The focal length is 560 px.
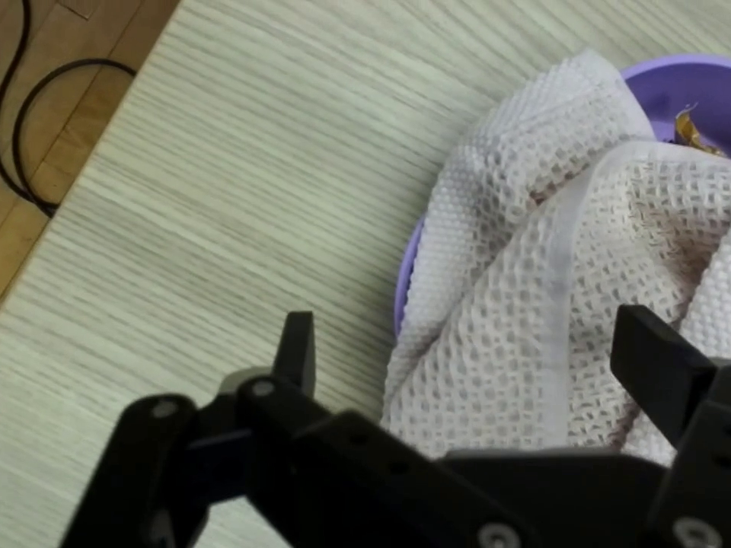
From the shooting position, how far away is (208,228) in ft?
0.690

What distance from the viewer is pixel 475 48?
22.4 cm

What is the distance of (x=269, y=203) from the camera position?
21.3 cm

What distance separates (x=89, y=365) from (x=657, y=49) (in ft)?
0.849

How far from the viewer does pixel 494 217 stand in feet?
0.601

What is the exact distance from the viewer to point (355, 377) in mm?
214

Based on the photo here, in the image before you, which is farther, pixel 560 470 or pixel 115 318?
pixel 115 318

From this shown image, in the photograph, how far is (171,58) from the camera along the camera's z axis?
21.1cm

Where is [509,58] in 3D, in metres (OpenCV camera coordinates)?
(0.058, -0.088, 0.225)

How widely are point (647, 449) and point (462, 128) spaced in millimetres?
132

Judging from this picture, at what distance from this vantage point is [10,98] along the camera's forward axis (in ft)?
2.916

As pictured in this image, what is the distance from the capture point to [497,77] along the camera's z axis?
8.83 inches

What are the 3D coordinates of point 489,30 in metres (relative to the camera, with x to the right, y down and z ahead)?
(0.050, -0.099, 0.225)

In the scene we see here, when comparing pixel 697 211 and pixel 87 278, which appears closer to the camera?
pixel 697 211

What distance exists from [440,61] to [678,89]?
9.1 centimetres

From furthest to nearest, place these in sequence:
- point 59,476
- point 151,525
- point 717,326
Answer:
1. point 59,476
2. point 717,326
3. point 151,525

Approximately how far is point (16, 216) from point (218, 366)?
855mm
